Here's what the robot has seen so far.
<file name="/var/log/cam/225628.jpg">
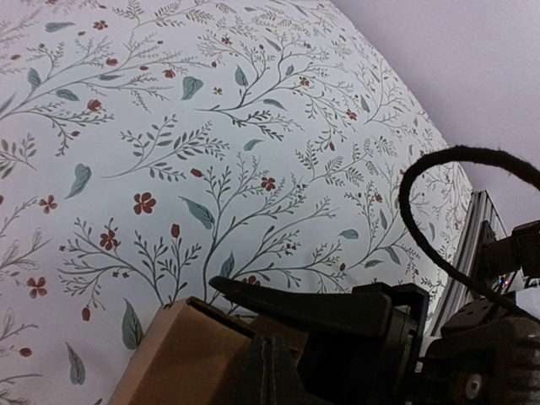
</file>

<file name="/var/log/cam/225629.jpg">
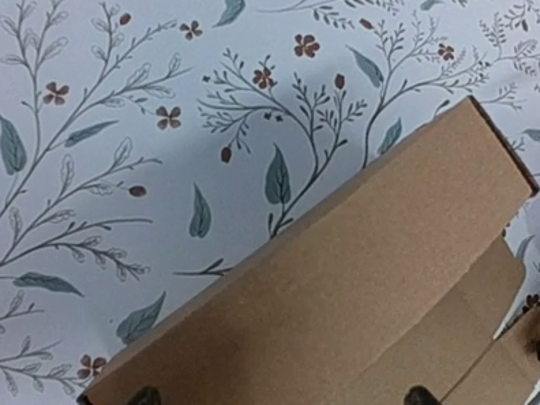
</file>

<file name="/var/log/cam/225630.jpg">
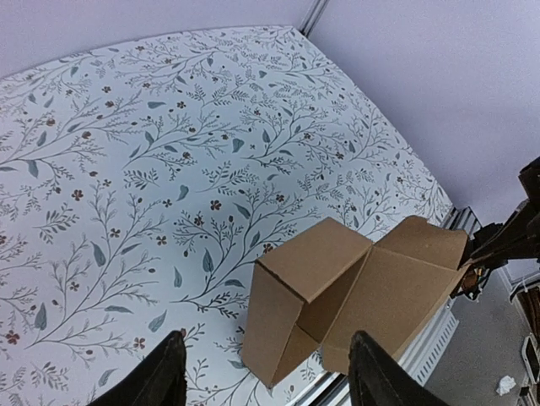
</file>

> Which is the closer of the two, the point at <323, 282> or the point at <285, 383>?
the point at <323, 282>
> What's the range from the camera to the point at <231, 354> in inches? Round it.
about 12 in
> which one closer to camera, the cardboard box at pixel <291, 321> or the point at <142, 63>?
the cardboard box at pixel <291, 321>
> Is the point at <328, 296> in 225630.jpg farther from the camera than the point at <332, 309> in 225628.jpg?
yes
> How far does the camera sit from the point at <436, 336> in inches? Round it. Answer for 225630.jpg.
about 17 in
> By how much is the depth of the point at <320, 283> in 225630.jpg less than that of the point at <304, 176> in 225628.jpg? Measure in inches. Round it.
3 in
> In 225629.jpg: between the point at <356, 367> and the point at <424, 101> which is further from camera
the point at <424, 101>
